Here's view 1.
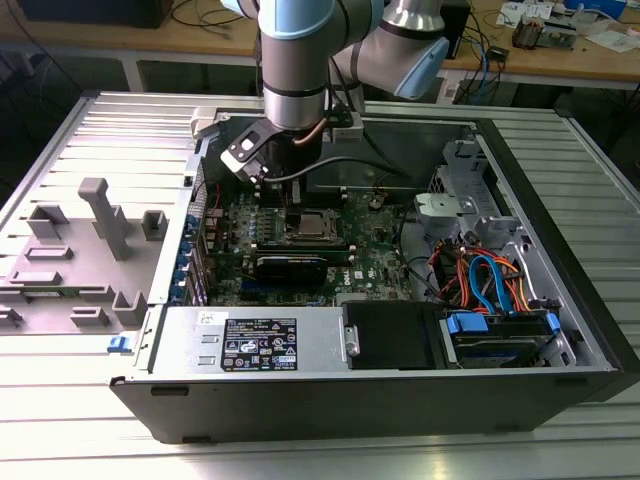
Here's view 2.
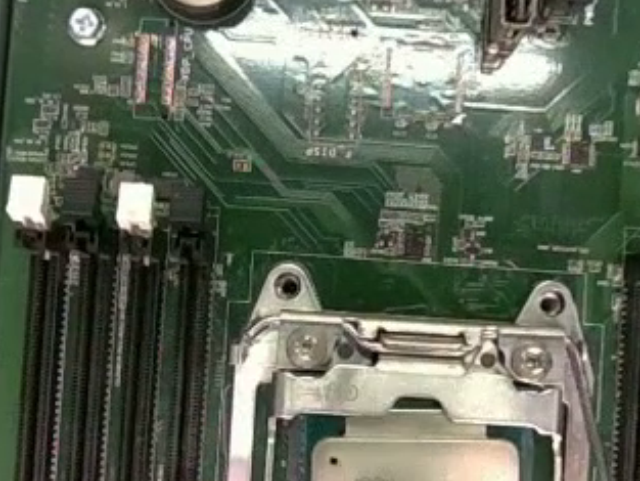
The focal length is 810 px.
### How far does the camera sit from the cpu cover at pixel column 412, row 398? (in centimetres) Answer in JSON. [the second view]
{"estimate_cm": 16.2}

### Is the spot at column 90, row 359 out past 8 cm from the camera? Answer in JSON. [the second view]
{"estimate": true}

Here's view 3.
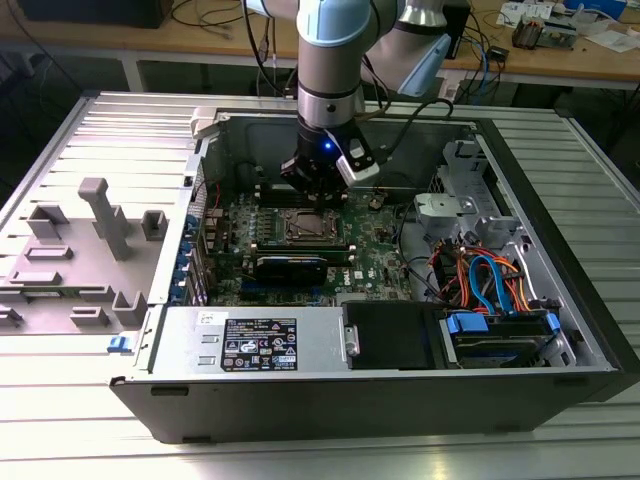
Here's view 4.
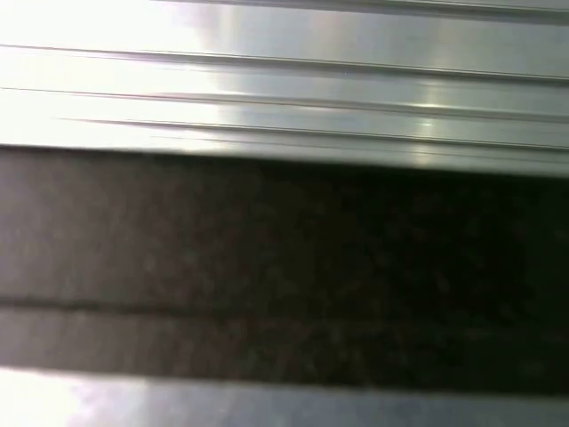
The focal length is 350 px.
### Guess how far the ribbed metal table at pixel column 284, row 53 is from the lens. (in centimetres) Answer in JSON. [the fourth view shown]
{"estimate_cm": 19.4}

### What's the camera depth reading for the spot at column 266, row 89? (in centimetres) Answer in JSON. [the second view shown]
{"estimate_cm": 17.6}

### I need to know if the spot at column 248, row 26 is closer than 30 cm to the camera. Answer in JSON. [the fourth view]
{"estimate": true}

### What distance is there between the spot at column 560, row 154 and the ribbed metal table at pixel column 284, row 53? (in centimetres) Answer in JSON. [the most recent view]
{"estimate_cm": 15.9}

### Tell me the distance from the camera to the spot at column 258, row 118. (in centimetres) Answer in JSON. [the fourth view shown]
{"estimate_cm": 19.4}

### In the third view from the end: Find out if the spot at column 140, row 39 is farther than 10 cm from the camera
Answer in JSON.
{"estimate": true}

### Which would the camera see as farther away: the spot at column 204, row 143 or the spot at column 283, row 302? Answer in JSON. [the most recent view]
{"estimate": "spot at column 204, row 143"}

